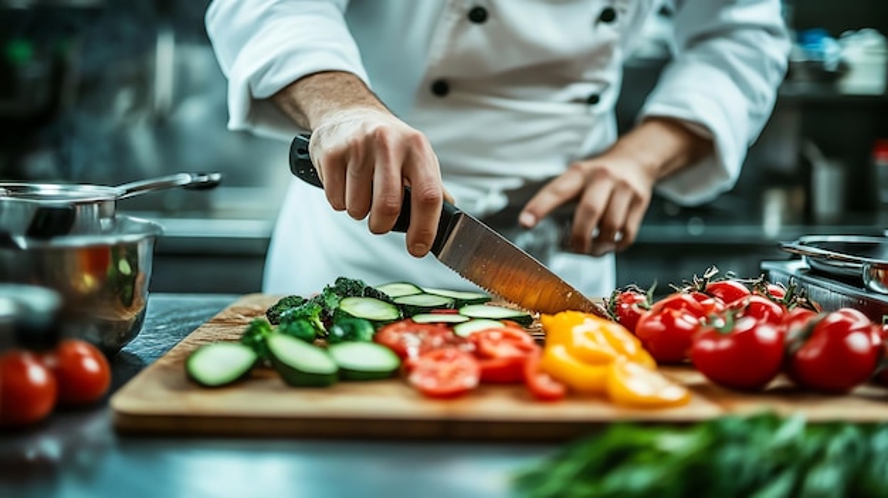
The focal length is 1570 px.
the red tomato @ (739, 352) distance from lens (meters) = 1.2
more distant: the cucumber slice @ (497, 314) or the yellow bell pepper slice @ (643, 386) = cucumber slice
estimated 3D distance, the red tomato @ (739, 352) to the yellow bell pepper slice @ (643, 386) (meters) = 0.1
